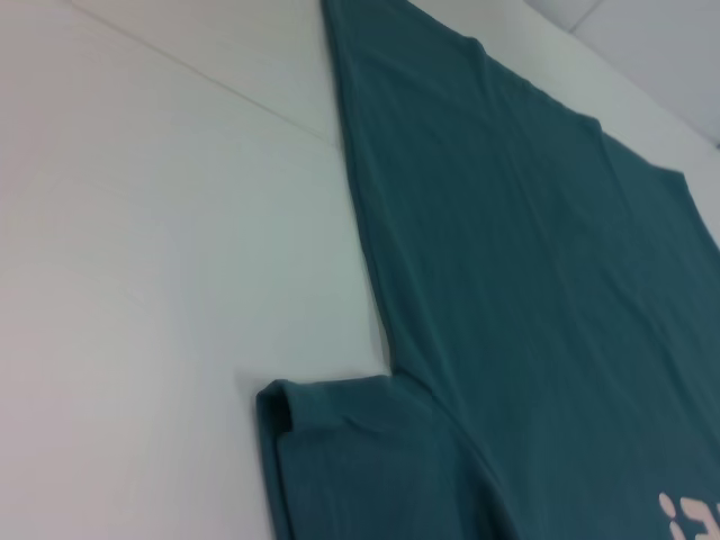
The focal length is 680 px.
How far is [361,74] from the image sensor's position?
47.6 centimetres

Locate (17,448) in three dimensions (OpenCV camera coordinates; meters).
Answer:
(-0.092, 0.048, 0.191)

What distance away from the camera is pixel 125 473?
0.205 meters

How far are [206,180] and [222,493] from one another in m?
0.145

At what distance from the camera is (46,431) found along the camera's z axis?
198mm

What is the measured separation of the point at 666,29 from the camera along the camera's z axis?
1021mm

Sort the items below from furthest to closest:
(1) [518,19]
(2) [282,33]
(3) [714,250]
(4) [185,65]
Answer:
(1) [518,19]
(3) [714,250]
(2) [282,33]
(4) [185,65]

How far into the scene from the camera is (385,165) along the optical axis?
418 millimetres

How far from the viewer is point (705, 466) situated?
0.427m

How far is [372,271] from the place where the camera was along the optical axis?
0.346 metres

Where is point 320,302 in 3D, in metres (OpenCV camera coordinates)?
(-0.015, 0.012, 0.306)

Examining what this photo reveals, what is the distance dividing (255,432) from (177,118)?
0.526 ft

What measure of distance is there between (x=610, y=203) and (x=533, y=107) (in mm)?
119

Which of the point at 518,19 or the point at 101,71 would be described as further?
the point at 518,19

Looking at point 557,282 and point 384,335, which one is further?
point 557,282

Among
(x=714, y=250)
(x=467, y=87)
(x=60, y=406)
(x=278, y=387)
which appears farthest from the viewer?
(x=714, y=250)

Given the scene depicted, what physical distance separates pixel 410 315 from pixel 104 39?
7.75 inches

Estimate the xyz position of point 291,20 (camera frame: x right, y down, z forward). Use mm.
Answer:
(-41, -171, 465)

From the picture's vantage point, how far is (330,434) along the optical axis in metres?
0.262

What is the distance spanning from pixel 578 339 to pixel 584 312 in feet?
0.113

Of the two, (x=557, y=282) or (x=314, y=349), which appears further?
(x=557, y=282)

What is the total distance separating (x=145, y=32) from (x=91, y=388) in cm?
21.1

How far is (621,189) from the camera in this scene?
0.683m
